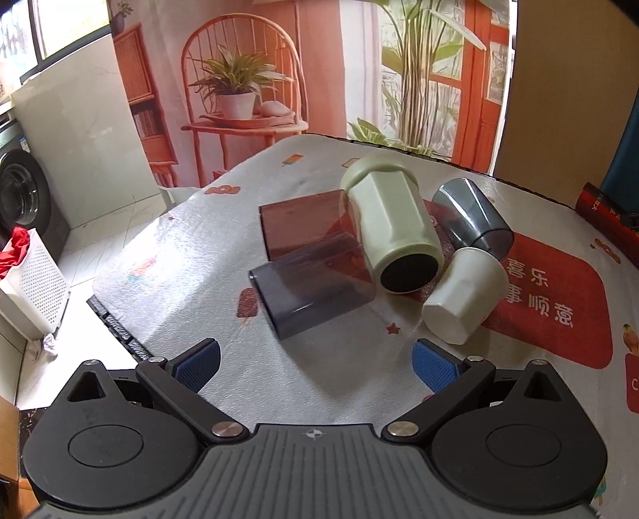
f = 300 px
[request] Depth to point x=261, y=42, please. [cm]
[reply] 60.6 centimetres
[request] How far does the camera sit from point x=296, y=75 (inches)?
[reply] 25.8 inches
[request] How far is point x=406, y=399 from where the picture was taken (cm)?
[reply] 21.6 centimetres
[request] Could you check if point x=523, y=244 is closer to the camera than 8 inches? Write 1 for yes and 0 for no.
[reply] 0
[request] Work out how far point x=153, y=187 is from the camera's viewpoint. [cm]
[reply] 150.6 centimetres
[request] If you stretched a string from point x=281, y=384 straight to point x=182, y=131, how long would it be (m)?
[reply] 0.992 metres
